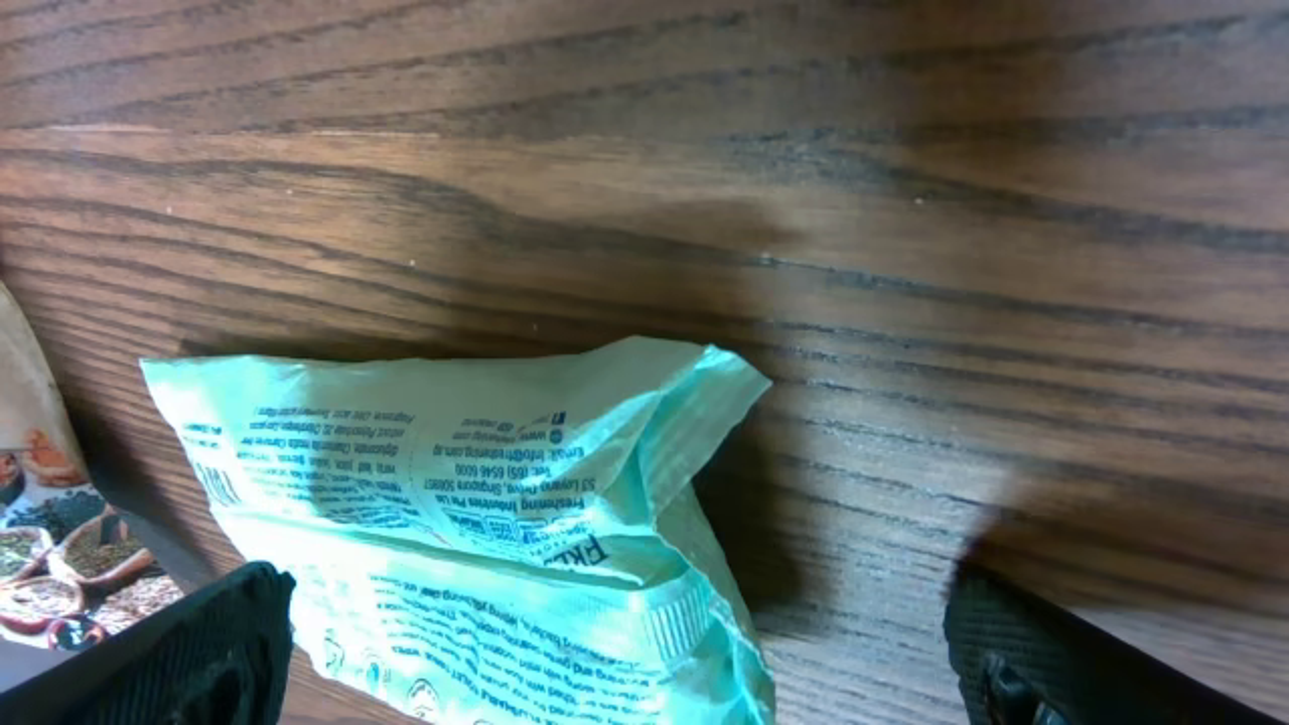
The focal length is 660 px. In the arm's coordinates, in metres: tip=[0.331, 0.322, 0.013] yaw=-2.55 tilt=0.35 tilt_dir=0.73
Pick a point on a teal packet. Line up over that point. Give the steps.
Teal packet: at (464, 494)
Spot straight below the gripper: (637, 599)
Error right in the picture ≈ -0.020 m
Error up in the picture ≈ 0.021 m
Picture right, in the arm's axes = (cos(yaw), sin(yaw)) = (cos(-2.55), sin(-2.55)) = (-0.830, -0.558)
Picture up, in the arm's axes = (-sin(yaw), cos(yaw)) = (0.558, -0.830)
Move = error right × picture right + error up × picture up = -0.020 × (-0.830, -0.558) + 0.021 × (0.558, -0.830) = (0.028, -0.006) m
Target = tip + move = (0.331, 0.322) + (0.028, -0.006) = (0.359, 0.316) m
Length of the move = √(0.028² + (-0.006)²) = 0.029 m
Lined up before moving (within 0.02 m)? 0.029 ≥ 0.02, so no
